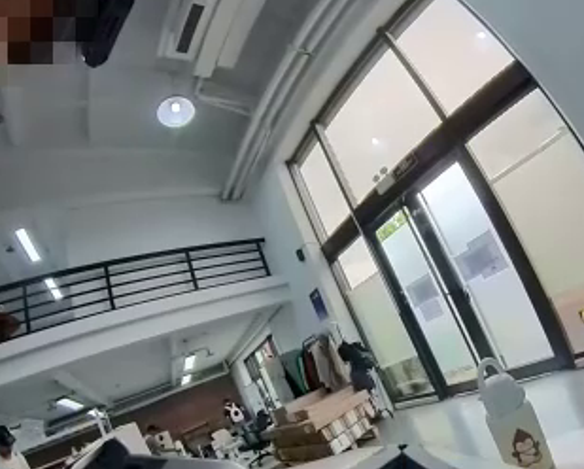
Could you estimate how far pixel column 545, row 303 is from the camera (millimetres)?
1720

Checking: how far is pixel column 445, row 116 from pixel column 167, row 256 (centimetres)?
418.2

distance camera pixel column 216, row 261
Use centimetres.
486.2

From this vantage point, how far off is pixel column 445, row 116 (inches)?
101.9

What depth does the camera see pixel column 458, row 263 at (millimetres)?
2541

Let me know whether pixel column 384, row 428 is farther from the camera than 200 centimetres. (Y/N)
Y.

